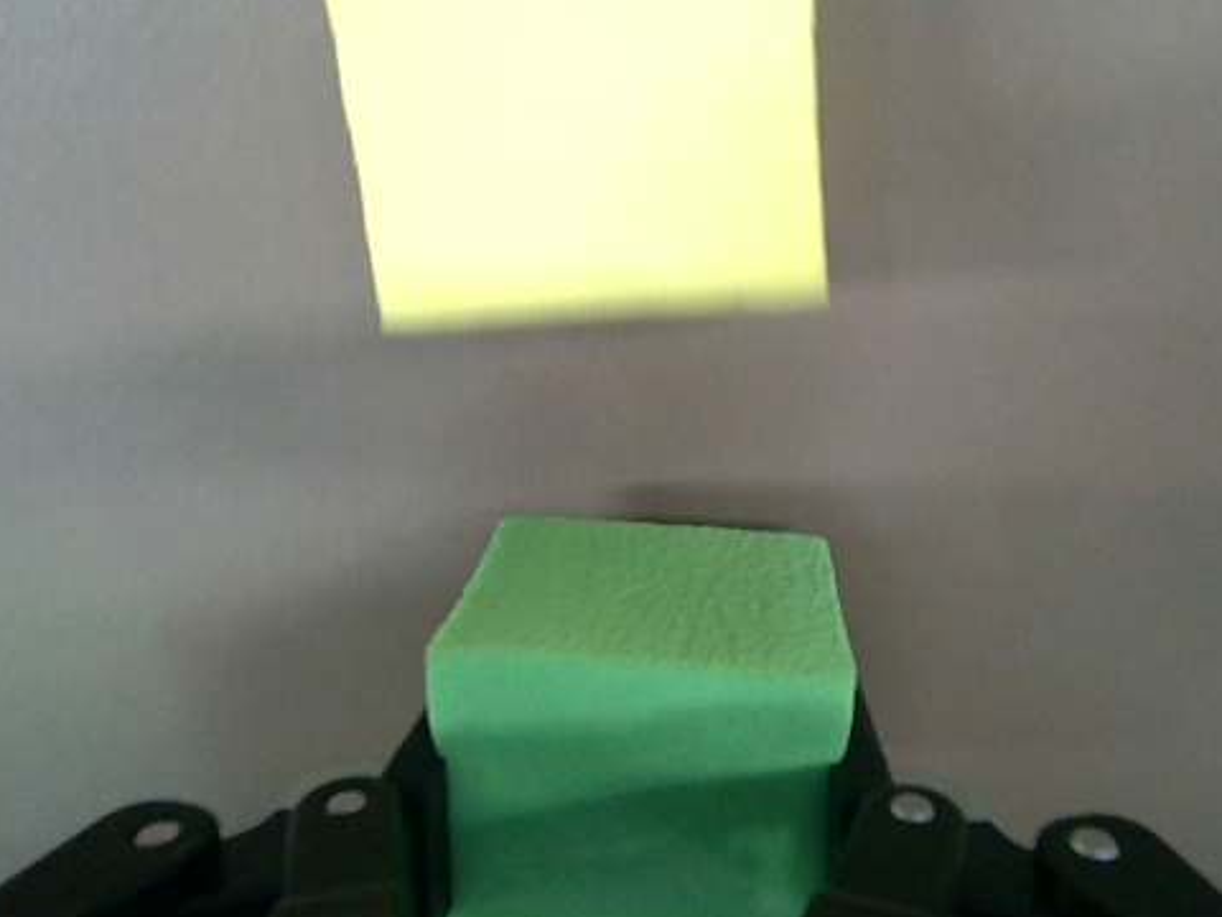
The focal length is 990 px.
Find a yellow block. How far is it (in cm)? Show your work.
Position in the image: (574, 67)
Endpoints: (340, 86), (816, 58)
Size in pixels = √((816 − 340)² + (86 − 58)²) = 477 px
Physical size ≈ 6.7 cm
Depth = focal length × physical size / size in pixels = 990 × 6.7 / 477 = 13.9 cm
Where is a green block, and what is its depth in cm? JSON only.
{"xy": [635, 734], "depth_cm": 12.3}
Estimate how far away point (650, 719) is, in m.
0.12
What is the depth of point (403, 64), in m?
0.14
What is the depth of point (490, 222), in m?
0.14
